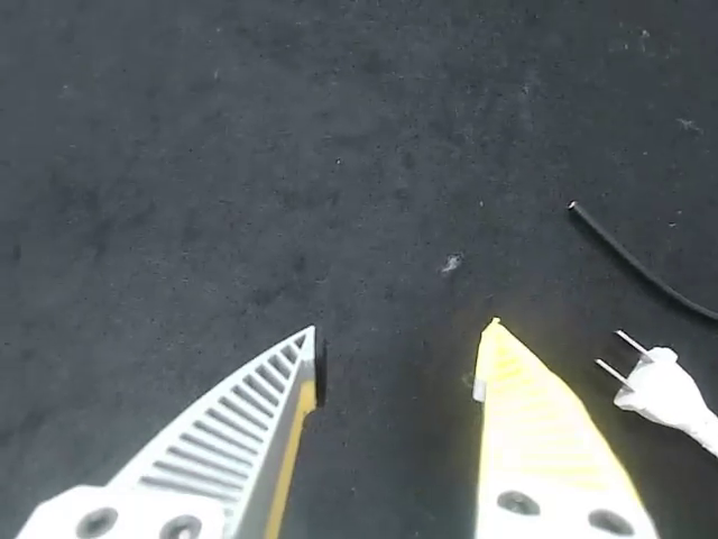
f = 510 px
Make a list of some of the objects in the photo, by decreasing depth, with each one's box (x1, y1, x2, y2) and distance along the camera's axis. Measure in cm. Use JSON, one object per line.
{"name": "black cable", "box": [568, 201, 718, 322], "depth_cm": 19.1}
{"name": "white power plug", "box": [596, 331, 718, 457], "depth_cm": 16.5}

